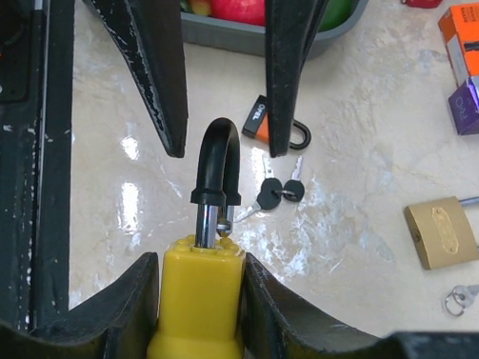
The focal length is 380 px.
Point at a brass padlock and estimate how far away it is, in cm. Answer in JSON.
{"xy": [439, 226], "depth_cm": 36.7}
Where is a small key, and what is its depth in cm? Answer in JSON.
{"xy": [293, 190], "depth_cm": 39.6}
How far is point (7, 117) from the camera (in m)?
0.44
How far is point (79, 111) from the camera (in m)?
0.44
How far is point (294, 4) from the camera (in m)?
0.09
